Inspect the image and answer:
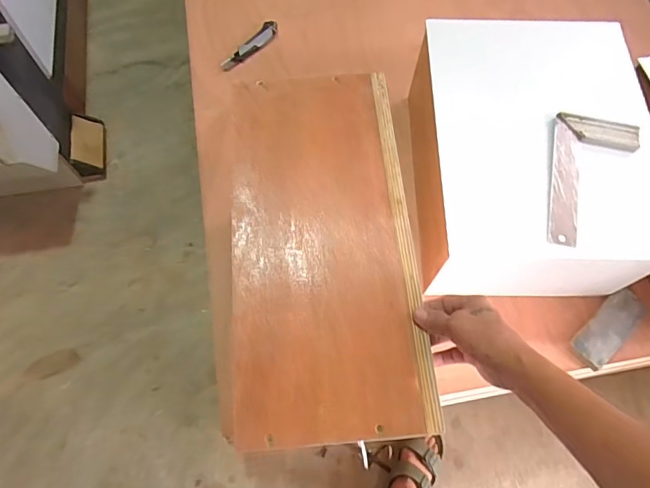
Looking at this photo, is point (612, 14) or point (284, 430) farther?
point (612, 14)

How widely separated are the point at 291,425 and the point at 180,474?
0.885 metres

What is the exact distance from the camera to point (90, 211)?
145.5cm

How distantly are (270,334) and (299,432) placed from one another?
0.352 ft

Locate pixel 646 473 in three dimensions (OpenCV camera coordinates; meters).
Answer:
(0.237, 0.169, 0.348)

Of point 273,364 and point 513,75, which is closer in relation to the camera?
point 273,364

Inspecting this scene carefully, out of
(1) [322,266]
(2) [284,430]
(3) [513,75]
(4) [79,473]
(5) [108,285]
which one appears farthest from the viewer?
(5) [108,285]

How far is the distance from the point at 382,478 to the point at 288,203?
35.76 inches

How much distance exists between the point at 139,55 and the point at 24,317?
0.966 m

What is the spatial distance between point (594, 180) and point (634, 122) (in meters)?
0.147

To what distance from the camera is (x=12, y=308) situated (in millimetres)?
1344

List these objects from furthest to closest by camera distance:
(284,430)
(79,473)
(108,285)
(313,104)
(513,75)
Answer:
1. (108,285)
2. (79,473)
3. (513,75)
4. (313,104)
5. (284,430)

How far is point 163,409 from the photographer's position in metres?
1.272

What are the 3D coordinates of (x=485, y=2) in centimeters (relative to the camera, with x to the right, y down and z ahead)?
(42.6, -64.0, 125.1)

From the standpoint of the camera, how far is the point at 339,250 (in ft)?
1.870

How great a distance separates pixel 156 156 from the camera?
1503 millimetres

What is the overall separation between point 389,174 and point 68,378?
1156 millimetres

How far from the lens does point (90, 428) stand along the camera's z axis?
1267 mm

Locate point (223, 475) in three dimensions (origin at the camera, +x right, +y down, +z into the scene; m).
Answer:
(-0.251, 0.571, 1.164)

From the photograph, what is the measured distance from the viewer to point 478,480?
1201 millimetres

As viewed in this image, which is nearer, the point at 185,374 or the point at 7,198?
the point at 185,374

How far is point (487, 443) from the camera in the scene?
4.008ft

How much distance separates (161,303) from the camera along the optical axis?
54.73 inches
